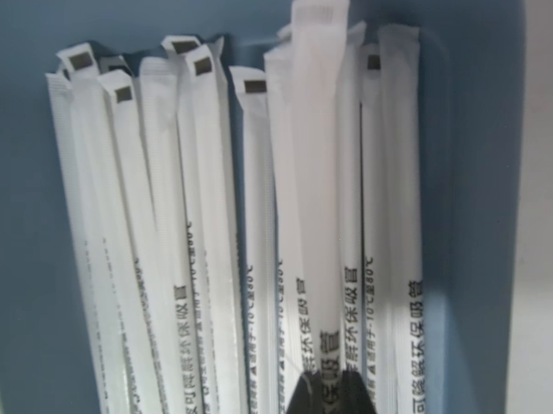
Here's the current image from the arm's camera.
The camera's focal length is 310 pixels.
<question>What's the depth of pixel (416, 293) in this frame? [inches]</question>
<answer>4.4 inches, roughly.</answer>
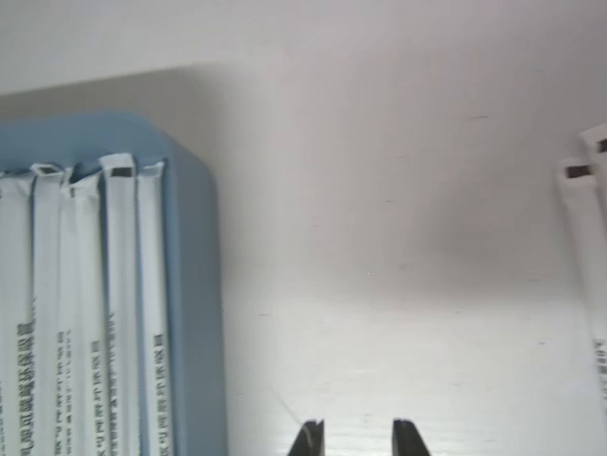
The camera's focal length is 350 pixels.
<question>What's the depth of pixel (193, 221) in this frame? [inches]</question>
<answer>6.5 inches, roughly.</answer>
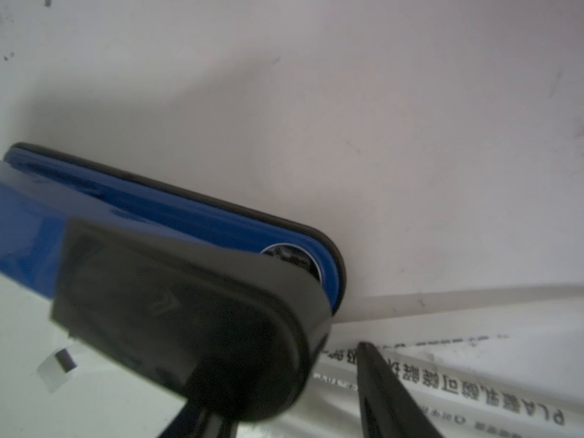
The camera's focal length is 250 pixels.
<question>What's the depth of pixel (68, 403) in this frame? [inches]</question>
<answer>4.8 inches, roughly.</answer>
